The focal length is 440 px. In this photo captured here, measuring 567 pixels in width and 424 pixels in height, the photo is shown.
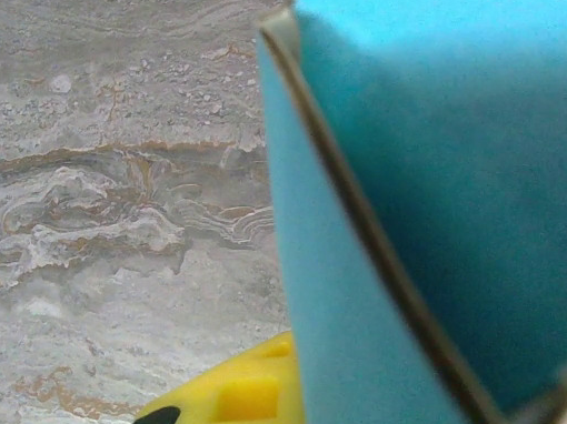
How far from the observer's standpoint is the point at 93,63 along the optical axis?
9.23 inches

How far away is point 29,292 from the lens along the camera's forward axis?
228mm

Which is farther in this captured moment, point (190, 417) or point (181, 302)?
point (181, 302)

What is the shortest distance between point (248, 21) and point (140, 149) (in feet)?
0.29

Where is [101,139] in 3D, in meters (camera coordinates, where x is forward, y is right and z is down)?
(0.232, -0.094, -0.038)

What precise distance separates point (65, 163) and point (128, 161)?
0.108 ft

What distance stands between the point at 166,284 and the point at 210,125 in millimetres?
84

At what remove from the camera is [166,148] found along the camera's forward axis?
22.9cm

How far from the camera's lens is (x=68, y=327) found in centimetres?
22.6

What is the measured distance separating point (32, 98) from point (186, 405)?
0.733ft

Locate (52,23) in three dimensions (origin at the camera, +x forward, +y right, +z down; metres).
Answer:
(0.237, -0.123, -0.101)

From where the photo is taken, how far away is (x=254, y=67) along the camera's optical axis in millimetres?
229

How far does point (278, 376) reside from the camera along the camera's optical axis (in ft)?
0.24

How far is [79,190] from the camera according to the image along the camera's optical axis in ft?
0.76

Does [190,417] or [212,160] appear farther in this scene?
[212,160]

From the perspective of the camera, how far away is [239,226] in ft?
0.74

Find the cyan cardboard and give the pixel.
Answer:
(476, 152)
